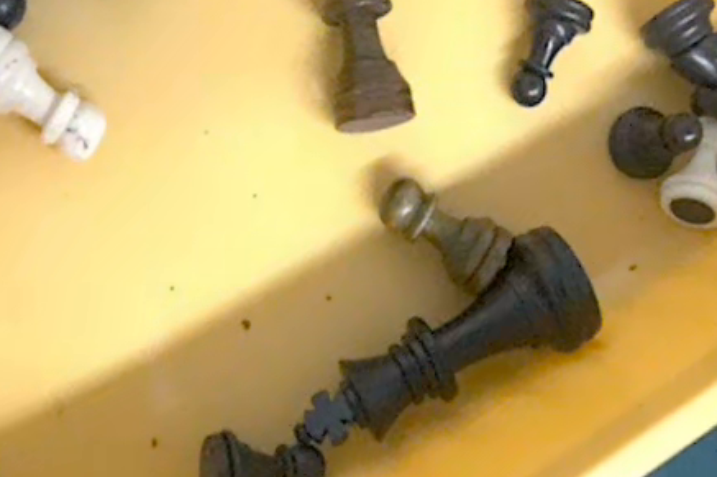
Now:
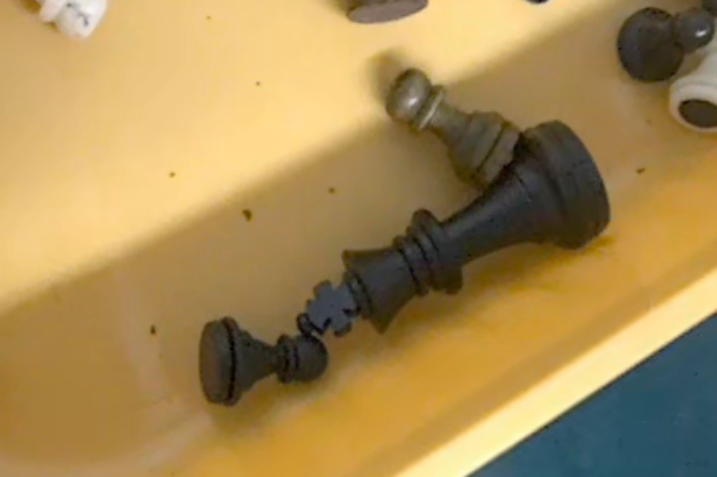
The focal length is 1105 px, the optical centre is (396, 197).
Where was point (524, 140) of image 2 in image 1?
[516, 246]
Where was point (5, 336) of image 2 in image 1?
[11, 454]
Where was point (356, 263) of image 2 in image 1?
[353, 372]
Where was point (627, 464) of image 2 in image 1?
out of view
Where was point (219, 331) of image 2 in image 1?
[218, 445]
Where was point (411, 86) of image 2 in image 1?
[404, 194]
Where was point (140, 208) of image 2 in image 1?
[141, 321]
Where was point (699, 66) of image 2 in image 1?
[689, 165]
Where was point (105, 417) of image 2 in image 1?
out of view
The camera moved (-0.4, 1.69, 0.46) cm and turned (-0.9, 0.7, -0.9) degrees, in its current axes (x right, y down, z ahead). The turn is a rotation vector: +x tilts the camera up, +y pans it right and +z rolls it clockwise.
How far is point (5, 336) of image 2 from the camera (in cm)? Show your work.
Match in image 1: (11, 454)
Lens distortion: small, but non-square pixels can throw off triangulation
Depth: about 20.6 cm
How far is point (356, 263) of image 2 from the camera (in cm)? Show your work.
Match in image 1: (353, 372)
Lens distortion: small, but non-square pixels can throw off triangulation
Depth: about 21.5 cm
